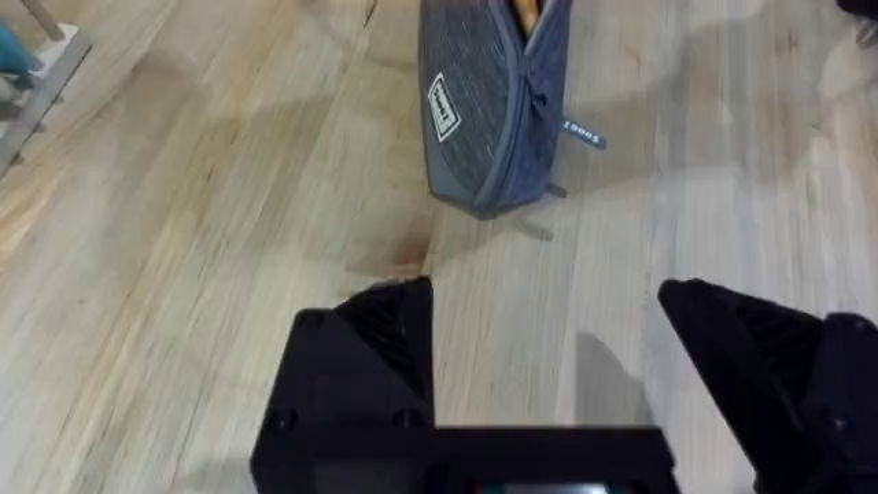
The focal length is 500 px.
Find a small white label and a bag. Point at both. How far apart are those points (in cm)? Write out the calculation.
Small white label: at (446, 118), depth ≈ 29.6 cm
Bag: at (491, 73), depth ≈ 26.2 cm
Gap in the image plane ≈ 2.7 cm
Depth gap = 29.6 − 26.2 = 3.4 cm
Straight-line distance = √(gap in the image plane² + depth gap²) = √(2.7² + 3.4²) = 4.3 cm
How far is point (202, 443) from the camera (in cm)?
25.4
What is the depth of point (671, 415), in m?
0.282
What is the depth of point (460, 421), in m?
0.270
